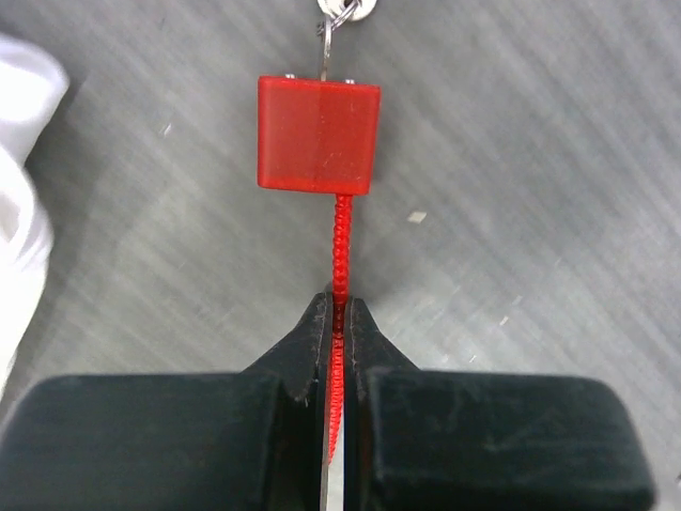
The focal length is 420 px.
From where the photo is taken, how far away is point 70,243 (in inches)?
5.75

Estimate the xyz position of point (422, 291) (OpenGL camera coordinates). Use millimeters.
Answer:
(30, -13, -151)

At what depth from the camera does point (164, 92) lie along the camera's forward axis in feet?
0.423

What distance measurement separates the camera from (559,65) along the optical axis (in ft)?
0.408

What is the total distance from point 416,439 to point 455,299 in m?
0.125

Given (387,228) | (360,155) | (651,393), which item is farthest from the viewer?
(651,393)

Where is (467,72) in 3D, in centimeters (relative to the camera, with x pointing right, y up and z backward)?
(3.8, 5.5, -12.6)

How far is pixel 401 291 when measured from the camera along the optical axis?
151 mm

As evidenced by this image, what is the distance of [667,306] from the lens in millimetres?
151

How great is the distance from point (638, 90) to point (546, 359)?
0.097 m

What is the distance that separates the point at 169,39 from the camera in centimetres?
12.4

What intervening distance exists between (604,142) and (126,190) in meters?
0.156

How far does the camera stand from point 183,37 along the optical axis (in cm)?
12.3

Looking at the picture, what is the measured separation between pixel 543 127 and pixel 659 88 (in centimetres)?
3.5

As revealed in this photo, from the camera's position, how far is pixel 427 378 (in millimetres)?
35

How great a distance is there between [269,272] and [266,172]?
0.043m

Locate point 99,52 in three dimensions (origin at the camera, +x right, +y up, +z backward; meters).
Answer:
(-0.072, 0.061, -0.125)

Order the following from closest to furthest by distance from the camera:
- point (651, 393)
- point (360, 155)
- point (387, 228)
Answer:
point (360, 155), point (387, 228), point (651, 393)

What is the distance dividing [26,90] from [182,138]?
0.041 meters

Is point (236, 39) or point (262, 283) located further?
point (262, 283)

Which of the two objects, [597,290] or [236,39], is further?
[597,290]

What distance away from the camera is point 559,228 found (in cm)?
14.2
